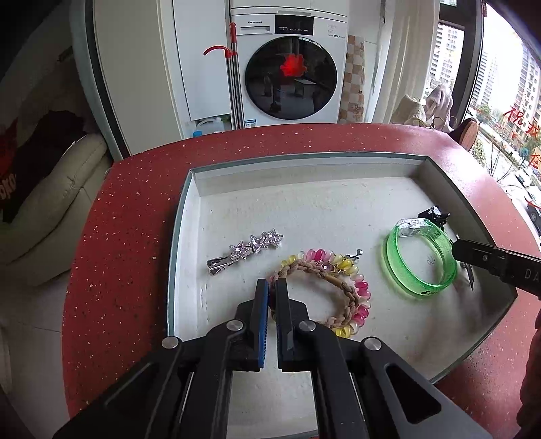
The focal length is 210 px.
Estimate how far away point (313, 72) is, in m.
0.850
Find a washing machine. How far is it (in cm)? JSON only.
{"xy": [291, 52], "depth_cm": 74.3}
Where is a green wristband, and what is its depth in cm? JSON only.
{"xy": [436, 238], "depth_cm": 15.7}
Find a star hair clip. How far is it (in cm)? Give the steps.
Location: (239, 252)
Opposite edges: (207, 266), (279, 234)
Size in pixels = sqrt((279 - 207)^2 + (266 - 234)^2) = 79 px
Real size: about 6.2 cm
Distance from the camera = focal length * real size / size in pixels = 210 * 6.2 / 79 = 16.5 cm
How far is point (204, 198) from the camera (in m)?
0.204
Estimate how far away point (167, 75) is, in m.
0.523
